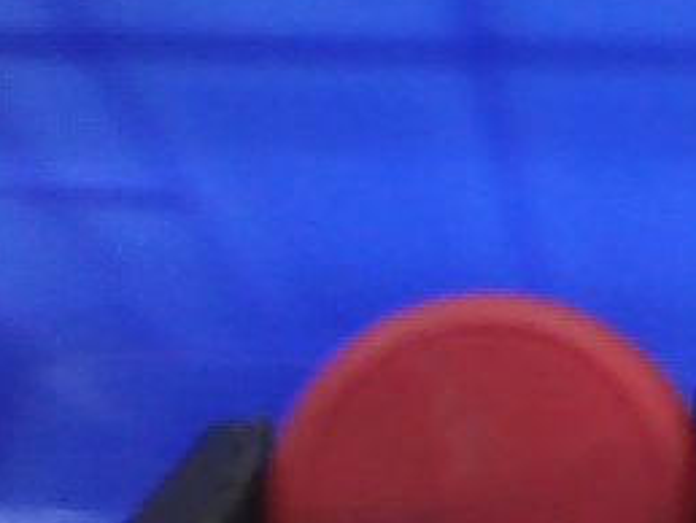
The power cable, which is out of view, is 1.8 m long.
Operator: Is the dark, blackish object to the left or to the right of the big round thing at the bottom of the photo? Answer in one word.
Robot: Left
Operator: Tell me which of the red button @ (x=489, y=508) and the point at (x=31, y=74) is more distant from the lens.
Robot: point at (x=31, y=74)
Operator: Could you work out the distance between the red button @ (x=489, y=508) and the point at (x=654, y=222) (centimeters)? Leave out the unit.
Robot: 14.2
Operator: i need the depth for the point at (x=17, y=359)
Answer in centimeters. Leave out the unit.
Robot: 31.8
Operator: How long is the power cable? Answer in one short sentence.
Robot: The power cable is 1.8 m long.
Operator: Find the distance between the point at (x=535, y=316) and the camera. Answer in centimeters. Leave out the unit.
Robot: 11.1
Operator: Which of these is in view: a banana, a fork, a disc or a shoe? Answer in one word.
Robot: Disc
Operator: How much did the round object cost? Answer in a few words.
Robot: Can't tell from the photo.
